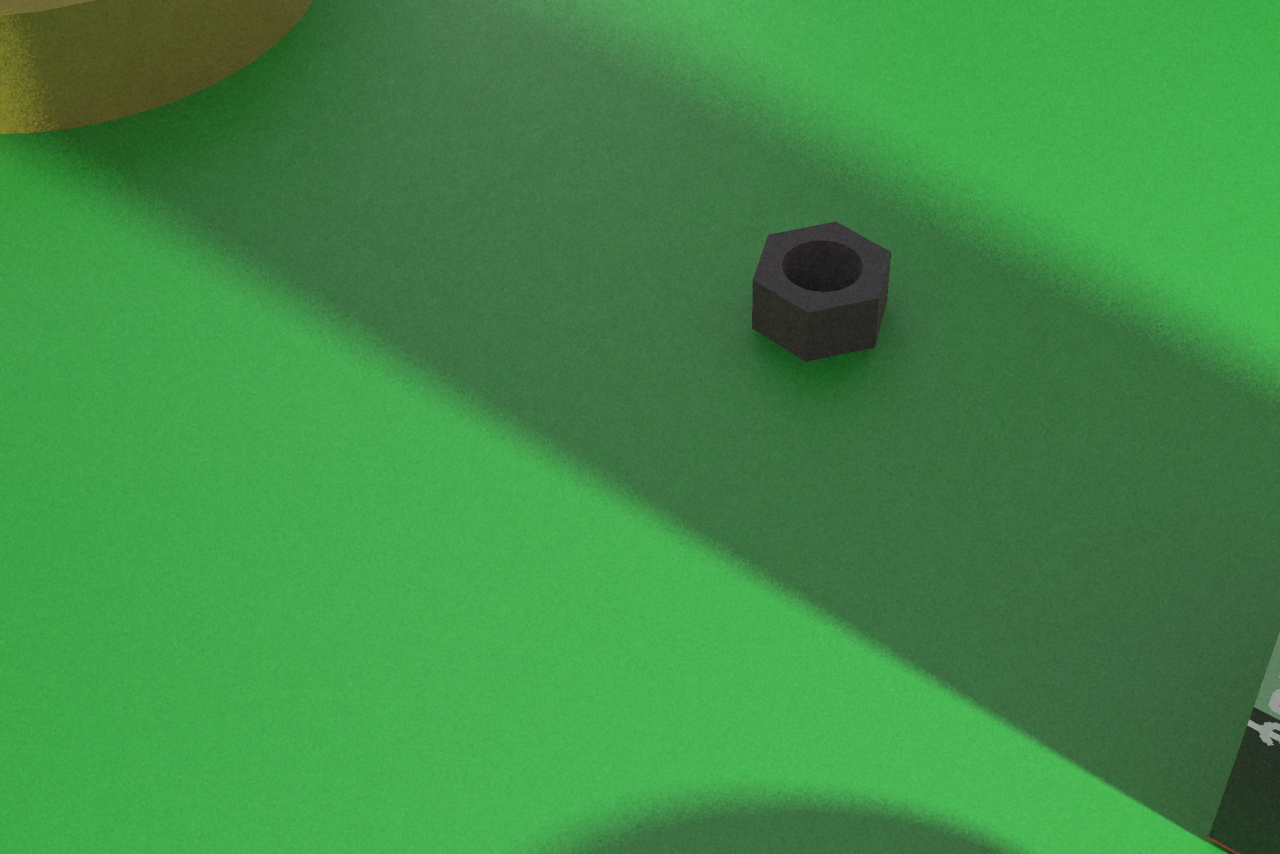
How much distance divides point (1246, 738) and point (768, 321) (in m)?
0.103

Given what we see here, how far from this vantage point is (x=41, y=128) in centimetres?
32.2

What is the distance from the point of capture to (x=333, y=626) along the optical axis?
23.9 centimetres

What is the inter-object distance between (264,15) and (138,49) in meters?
0.027

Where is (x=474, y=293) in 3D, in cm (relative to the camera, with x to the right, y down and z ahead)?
(-2.6, -2.1, 28.6)

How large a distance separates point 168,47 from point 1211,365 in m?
0.187

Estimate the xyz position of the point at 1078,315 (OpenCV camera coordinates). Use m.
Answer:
(0.068, -0.017, 0.278)

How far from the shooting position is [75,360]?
10.95 inches

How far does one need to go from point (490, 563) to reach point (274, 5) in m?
0.141

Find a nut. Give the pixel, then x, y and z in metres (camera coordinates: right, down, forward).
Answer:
(820, 270), at (0.028, -0.025, 0.281)

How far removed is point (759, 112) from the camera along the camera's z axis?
31.9cm

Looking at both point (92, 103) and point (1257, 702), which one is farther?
point (92, 103)

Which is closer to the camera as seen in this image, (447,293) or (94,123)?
(447,293)

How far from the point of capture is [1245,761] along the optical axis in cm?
19.8

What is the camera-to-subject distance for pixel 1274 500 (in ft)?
0.817

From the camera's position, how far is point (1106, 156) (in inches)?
12.07

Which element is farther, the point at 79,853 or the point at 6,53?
the point at 6,53

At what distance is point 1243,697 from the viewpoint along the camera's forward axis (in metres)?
0.226
